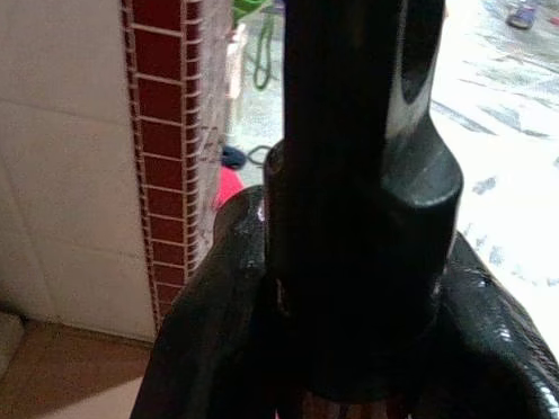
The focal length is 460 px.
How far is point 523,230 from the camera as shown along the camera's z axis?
1192 millimetres

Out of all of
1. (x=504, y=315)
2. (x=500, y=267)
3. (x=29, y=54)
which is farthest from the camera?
(x=500, y=267)

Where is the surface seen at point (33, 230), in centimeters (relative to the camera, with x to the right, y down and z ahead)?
(-36.0, 2.9, 68.9)

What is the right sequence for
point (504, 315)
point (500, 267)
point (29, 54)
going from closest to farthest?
point (504, 315) < point (29, 54) < point (500, 267)

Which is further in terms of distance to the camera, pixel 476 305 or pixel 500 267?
pixel 500 267

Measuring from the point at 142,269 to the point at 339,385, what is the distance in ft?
2.22

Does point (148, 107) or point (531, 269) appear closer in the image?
point (148, 107)

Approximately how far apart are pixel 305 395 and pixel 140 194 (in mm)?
554

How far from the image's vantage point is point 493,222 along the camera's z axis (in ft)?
3.94

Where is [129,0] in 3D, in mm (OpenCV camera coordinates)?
(-137, -191, 414)

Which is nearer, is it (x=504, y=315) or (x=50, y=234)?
(x=504, y=315)

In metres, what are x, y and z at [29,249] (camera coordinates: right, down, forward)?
(-0.384, 0.061, 0.727)

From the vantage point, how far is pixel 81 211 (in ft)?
2.10

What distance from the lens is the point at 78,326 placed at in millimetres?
869

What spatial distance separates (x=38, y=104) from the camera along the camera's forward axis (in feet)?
1.72

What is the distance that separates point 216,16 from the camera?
48.5 centimetres

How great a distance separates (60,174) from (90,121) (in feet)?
0.36

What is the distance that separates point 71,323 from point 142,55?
23.73 inches

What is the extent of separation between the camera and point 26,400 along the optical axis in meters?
0.80

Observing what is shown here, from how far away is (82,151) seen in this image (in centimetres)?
56.1

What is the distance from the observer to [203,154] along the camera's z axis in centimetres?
56.4

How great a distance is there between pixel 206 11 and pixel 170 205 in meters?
0.25

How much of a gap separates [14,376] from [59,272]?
0.22 m
